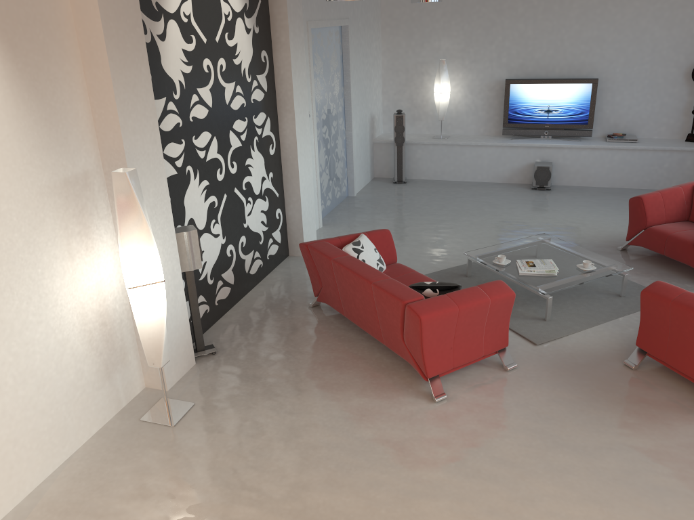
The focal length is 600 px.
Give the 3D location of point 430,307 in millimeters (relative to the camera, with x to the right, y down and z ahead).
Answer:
(579, 326, 4154)

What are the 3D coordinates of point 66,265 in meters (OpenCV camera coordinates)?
(-1.75, 0.03, 3.76)

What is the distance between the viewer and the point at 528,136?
9743 millimetres

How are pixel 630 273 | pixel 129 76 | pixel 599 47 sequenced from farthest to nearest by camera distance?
1. pixel 599 47
2. pixel 630 273
3. pixel 129 76

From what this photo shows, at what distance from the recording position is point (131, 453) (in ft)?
12.9

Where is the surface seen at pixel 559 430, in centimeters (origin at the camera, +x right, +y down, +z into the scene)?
(140, 113, 397)

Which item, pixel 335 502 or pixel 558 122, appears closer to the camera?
pixel 335 502

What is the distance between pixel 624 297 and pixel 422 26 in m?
5.95

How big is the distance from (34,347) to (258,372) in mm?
1708

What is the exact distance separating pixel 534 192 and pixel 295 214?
13.5 feet

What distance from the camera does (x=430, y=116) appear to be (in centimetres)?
1024

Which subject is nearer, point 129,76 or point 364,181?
point 129,76

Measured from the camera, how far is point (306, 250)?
5.36 m

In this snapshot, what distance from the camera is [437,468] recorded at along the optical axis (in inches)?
145

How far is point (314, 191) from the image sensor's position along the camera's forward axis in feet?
25.2

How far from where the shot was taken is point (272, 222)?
21.5ft

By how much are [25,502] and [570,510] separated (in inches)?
124

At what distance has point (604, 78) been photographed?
9.20 metres

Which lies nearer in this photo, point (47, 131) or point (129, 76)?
point (47, 131)

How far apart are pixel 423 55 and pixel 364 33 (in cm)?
124

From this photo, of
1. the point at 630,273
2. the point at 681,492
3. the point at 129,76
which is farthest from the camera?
the point at 630,273

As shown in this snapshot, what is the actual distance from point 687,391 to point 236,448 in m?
3.21

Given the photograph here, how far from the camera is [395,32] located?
991 centimetres
